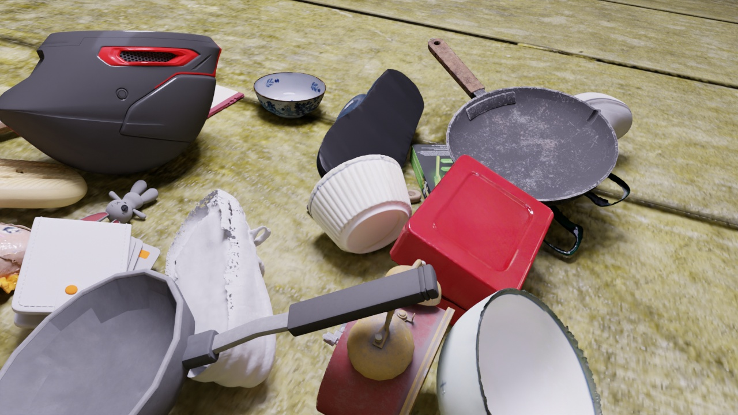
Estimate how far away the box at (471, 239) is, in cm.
55.1
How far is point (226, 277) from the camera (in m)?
0.472
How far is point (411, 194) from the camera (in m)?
0.664
